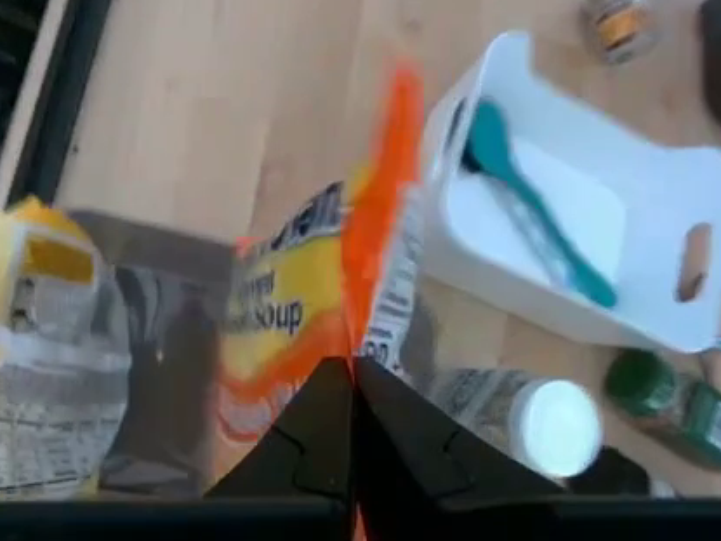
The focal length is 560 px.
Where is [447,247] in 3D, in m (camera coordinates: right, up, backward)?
(0.048, 0.013, -0.327)

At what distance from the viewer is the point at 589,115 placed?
379mm

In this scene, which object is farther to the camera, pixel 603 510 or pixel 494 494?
pixel 494 494

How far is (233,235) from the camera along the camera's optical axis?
0.34 metres

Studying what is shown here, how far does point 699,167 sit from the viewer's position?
395mm

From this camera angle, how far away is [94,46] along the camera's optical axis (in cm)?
31.5

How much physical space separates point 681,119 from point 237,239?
1.365 ft

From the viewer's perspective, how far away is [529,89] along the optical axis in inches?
14.56

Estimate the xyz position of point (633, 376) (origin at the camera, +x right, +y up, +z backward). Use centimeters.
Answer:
(19.1, -7.5, -42.3)

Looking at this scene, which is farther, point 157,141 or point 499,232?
point 499,232

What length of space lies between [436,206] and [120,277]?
0.585ft

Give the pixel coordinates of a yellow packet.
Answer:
(28, 367)

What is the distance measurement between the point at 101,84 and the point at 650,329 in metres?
0.38

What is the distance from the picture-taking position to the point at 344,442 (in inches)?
2.80

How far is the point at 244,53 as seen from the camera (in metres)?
0.36

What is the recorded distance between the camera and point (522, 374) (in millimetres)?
306

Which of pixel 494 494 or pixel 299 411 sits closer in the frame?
pixel 494 494

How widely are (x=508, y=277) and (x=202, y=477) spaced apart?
209 millimetres
